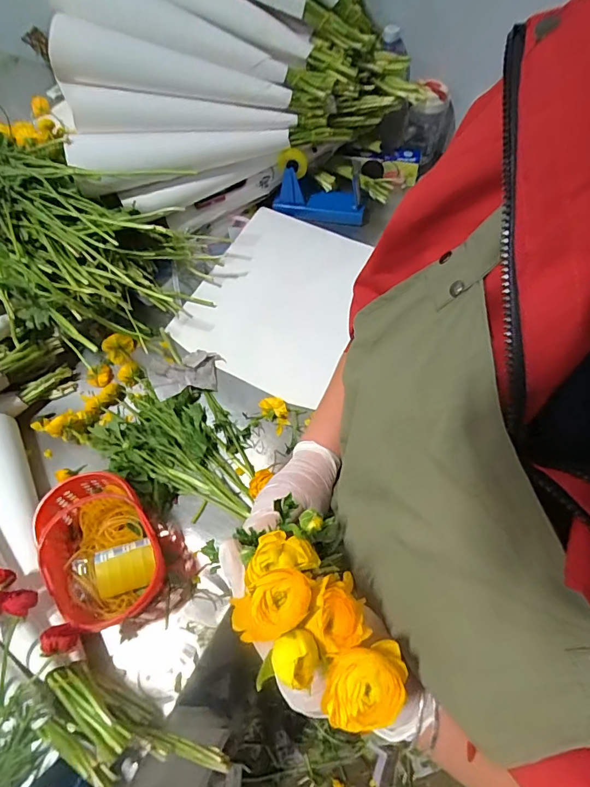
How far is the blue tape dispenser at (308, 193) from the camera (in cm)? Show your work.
Edge pixels: (279, 188), (365, 207)
Physical span: about 18.3 cm
Apparent span = sqrt((365 - 279)^2 + (207 - 188)^2) = 88 px
Focal length: about 430 px
Depth = focal length * physical span / apparent span = 430 * 18.3 / 88 = 89.4 cm
